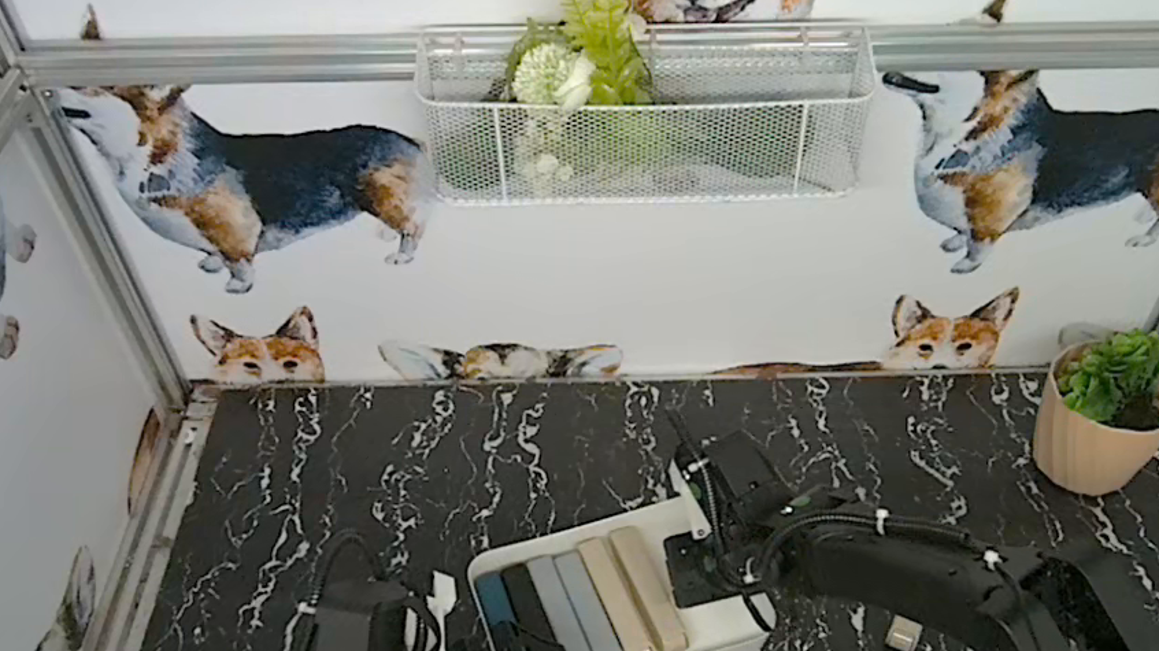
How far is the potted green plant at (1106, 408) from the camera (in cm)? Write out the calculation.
Edges: (1058, 486), (1154, 331)
Physical size ≈ 18.5 cm
Apparent size = sqrt((1154 - 1058)^2 + (486 - 331)^2) = 182 px
Focal length ≈ 1020 px
Distance from the camera = focal length * physical size / apparent size = 1020 * 18.5 / 182 = 103.7 cm
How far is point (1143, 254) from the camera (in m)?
1.16
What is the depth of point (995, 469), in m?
1.16
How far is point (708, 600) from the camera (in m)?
0.94
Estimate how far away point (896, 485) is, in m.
1.15
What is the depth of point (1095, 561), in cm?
59.1
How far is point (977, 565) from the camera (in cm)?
62.4
